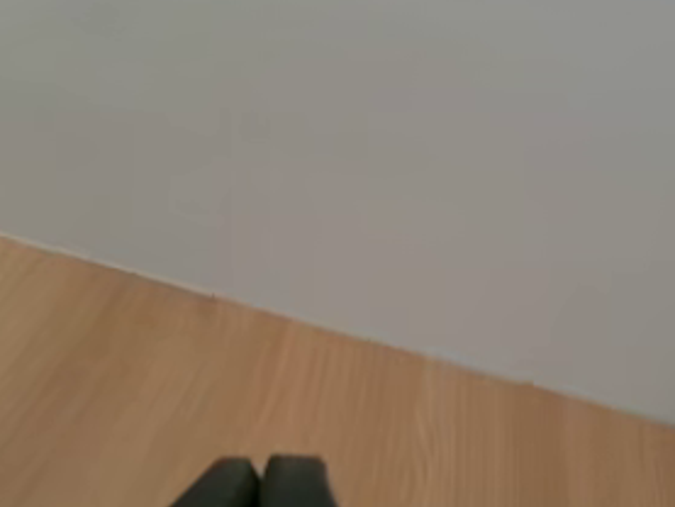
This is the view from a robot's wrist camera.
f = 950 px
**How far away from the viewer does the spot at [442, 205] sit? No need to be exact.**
~51 cm.

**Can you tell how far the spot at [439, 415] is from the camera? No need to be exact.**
~51 cm.

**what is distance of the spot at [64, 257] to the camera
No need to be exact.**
~54 cm.

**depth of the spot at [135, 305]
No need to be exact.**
~52 cm.

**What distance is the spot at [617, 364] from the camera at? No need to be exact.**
~53 cm.

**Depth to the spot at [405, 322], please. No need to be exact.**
~55 cm.

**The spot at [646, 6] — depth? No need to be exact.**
~43 cm.

